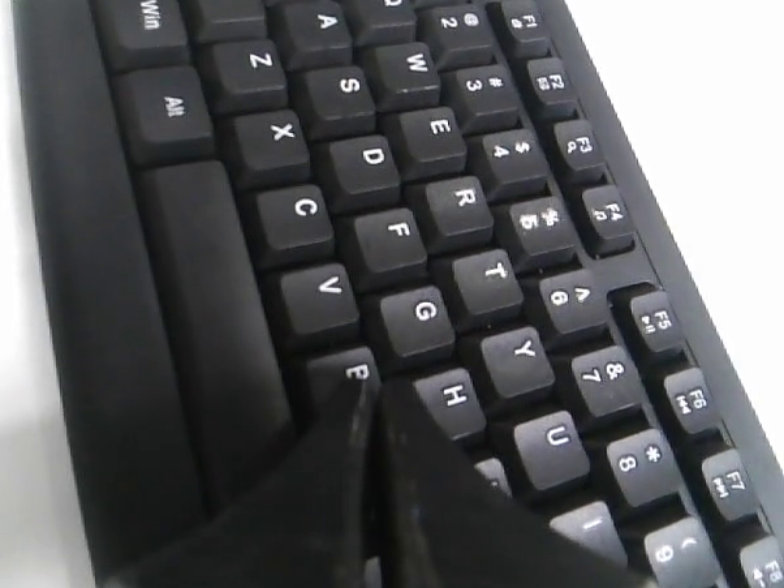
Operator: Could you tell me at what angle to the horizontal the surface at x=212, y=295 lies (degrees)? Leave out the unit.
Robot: 4
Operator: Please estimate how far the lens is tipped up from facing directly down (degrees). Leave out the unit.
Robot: 26
